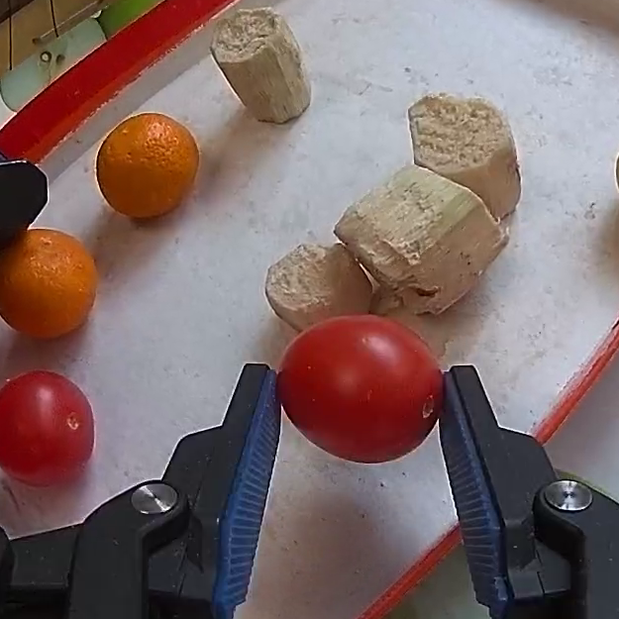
### If the photo were rotated 180 degrees, would the orange @ (44, 274) be to the left or right of the rough beige chunk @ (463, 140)?
Right

### To push the rough beige chunk toward the tomato @ (358, 381), should I put my hand on the right or left side of the rough beige chunk, as seen from the camera?
Right

### With x set to the tomato @ (358, 381)'s center column, would img[:, :x] contain the orange @ (44, 274)'s center?
Yes

### Someone ordered these by distance from the lens, farthest first: the tomato @ (358, 381), then the orange @ (44, 274). Is that wrong or correct?
Wrong

